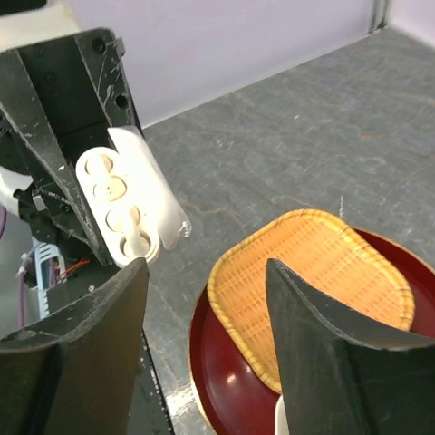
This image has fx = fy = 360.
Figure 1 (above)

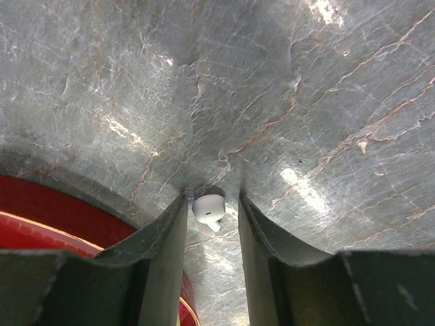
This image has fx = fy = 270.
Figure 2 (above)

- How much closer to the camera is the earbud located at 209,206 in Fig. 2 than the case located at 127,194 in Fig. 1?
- 3 centimetres
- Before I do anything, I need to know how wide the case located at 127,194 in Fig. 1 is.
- 4 centimetres
